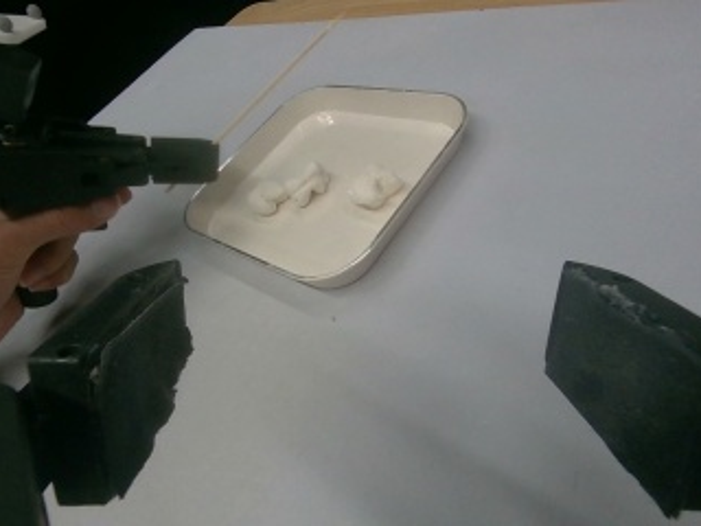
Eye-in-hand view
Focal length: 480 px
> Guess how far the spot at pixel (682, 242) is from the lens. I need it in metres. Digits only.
0.204
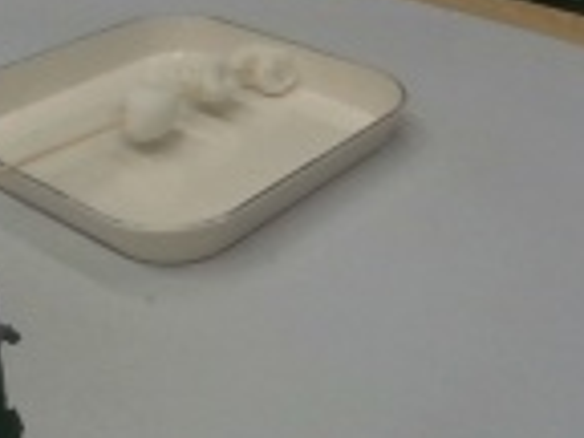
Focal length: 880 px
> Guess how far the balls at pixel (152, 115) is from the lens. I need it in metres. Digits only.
0.354
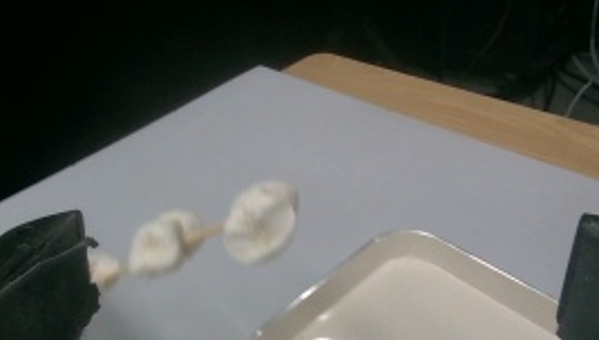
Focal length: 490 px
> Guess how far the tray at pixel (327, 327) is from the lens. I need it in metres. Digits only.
0.282
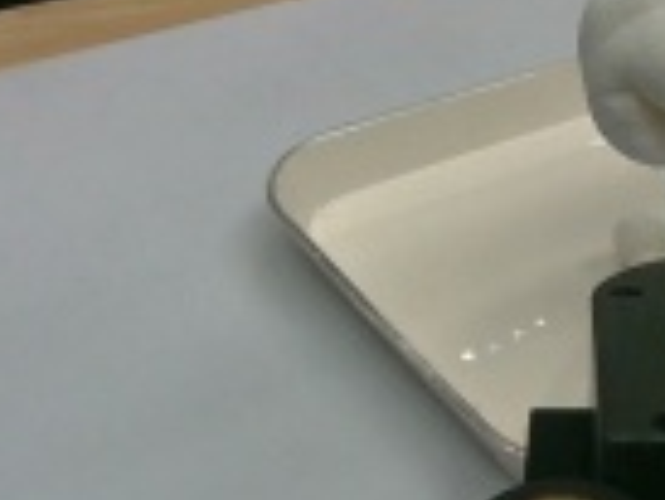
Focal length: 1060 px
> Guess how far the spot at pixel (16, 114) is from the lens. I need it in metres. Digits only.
0.375
